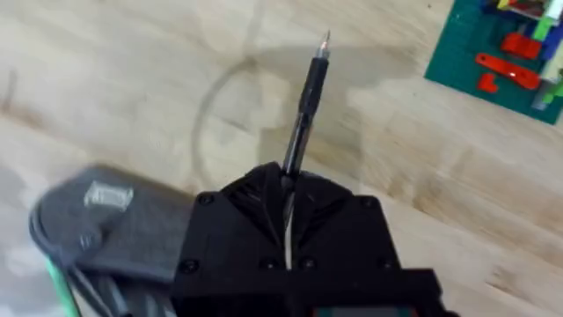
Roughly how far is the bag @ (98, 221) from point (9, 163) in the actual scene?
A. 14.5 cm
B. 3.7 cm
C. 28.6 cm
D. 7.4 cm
A.

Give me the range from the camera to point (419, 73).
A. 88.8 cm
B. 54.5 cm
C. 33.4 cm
C.

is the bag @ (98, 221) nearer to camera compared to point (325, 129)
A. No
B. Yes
B.

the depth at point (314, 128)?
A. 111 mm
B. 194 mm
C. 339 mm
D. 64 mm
C.

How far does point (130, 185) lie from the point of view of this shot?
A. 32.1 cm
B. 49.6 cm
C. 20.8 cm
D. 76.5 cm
A.

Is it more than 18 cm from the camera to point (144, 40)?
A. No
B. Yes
B.

